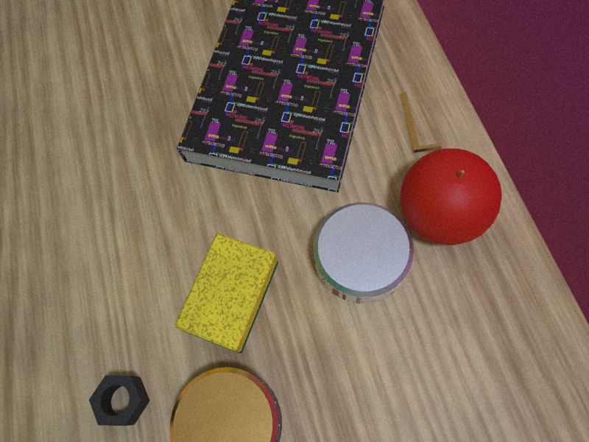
The nut at (105, 398) lies at roughly 0.403 meters from the camera.
The hex key at (412, 128) lies at roughly 0.476 meters from the camera.
The can at (363, 252) lies at roughly 0.405 meters from the camera.
The spot at (25, 124) lies at roughly 0.525 meters from the camera.
The sponge at (227, 292) lies at roughly 0.410 meters from the camera.
The spot at (261, 270) lies at roughly 0.415 meters from the camera.
Measured from the camera, the spot at (340, 179) is 0.468 meters away.
